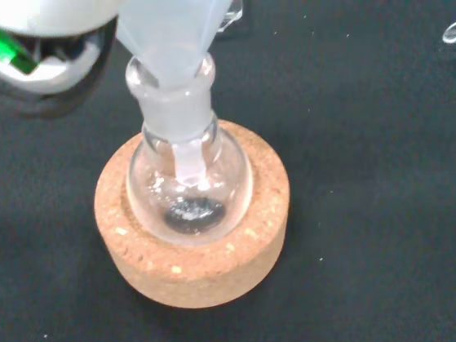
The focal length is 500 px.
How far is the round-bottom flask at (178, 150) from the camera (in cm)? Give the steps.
True span: about 4.2 cm
Opposite edges: (135, 153), (240, 148)
Apparent span = sqrt((240 - 135)^2 + (153 - 148)^2) = 105 px
Depth = focal length * true span / apparent span = 500 * 4.2 / 105 = 20.0 cm
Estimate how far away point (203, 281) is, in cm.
18.7
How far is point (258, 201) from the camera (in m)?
0.20
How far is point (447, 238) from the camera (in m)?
0.22
